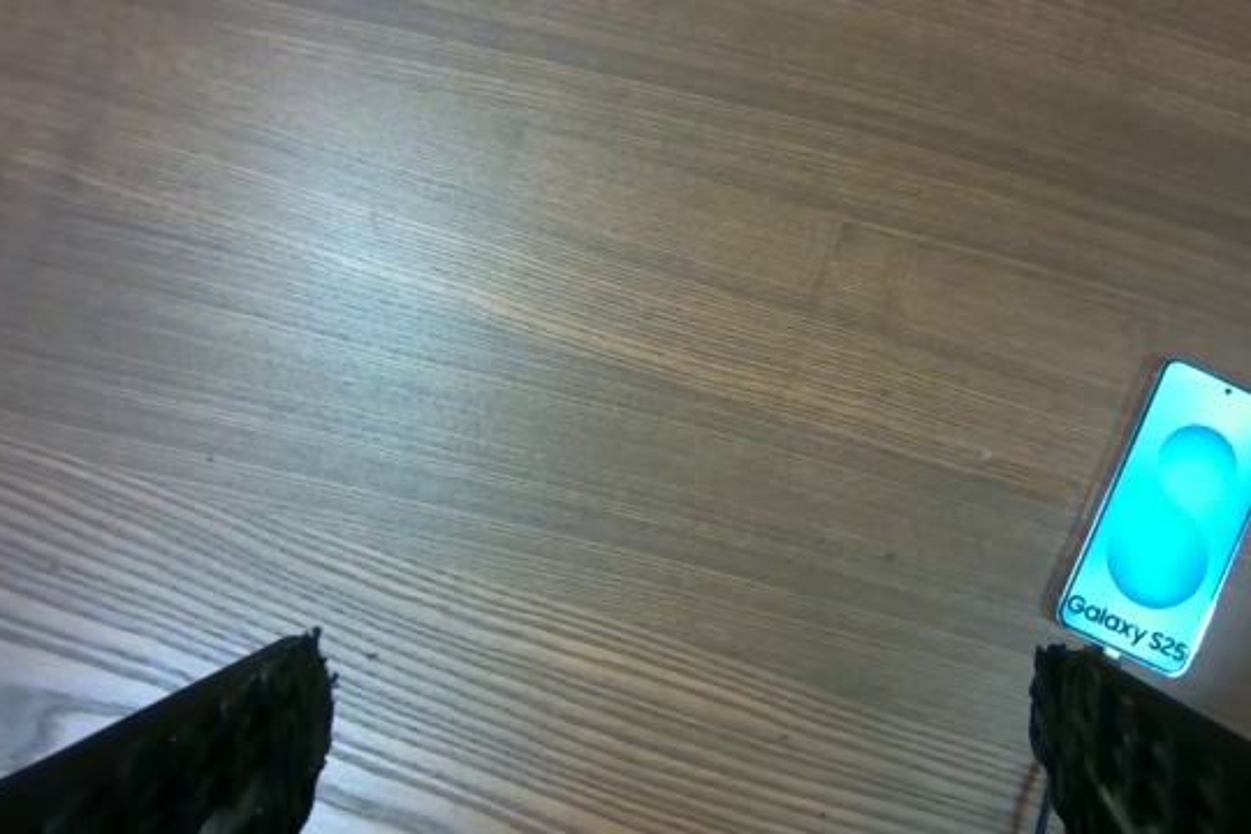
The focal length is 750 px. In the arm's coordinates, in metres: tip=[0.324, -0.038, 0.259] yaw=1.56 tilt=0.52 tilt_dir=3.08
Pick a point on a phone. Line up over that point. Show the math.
Phone: pixel (1175, 508)
Where the gripper would land: (677, 524)
Error right in the image ≈ 0.249 m
Error up in the image ≈ 0.009 m
Image right, in the arm's axes = (cos(yaw), sin(yaw)) = (cos(1.56), sin(1.56)) = (0.011, 1.000)
Image up, in the arm's axes = (-sin(yaw), cos(yaw)) = (-1.000, 0.011)
Move = error right · image right + error up · image up = 0.249 · (0.011, 1.000) + 0.009 · (-1.000, 0.011) = (-0.006, 0.249) m
Goal = tip + move = (0.324, -0.038) + (-0.006, 0.249) = (0.318, 0.211) m
Distance to move = √((-0.006)² + 0.249²) = 0.249 m
Lined up before the move (within 0.02 m)? 0.249 ≥ 0.02, so no
